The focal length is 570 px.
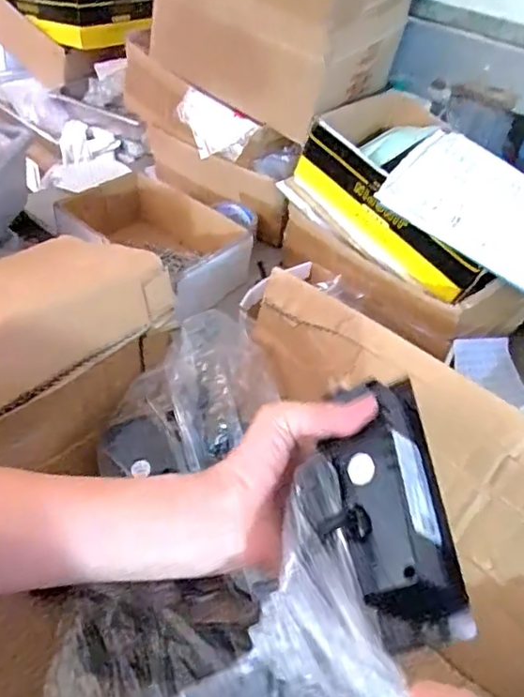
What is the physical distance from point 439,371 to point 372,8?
1.697 feet

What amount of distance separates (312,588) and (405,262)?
57.9 centimetres

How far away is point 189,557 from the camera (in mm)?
336

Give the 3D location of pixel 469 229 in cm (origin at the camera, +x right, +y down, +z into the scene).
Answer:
(25.2, -14.6, 69.5)

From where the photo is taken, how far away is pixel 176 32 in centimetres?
80.6

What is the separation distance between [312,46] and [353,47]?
0.063 m

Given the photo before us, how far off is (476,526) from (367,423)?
23.8 cm

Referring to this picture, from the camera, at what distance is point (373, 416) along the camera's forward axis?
0.356 metres

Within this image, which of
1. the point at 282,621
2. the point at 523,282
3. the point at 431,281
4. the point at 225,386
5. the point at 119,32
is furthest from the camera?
the point at 119,32

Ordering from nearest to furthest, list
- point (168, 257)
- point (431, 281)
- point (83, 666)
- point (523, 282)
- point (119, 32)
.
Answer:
point (83, 666) < point (523, 282) < point (431, 281) < point (168, 257) < point (119, 32)

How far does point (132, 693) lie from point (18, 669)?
0.099 metres

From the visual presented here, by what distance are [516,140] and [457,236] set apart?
658 millimetres

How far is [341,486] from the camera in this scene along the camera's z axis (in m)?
0.348

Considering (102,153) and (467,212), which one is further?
(102,153)

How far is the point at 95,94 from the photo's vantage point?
3.816 ft

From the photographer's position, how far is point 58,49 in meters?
1.196

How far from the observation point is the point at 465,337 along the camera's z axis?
729 mm

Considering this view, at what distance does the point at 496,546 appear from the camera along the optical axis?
1.702ft

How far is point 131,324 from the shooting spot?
52.3 cm

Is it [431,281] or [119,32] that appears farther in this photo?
[119,32]

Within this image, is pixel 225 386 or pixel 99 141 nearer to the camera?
pixel 225 386

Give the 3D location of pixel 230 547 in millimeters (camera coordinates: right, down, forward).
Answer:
(-18, 113, 333)

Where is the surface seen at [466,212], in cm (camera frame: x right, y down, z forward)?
(25.4, -17.0, 70.8)
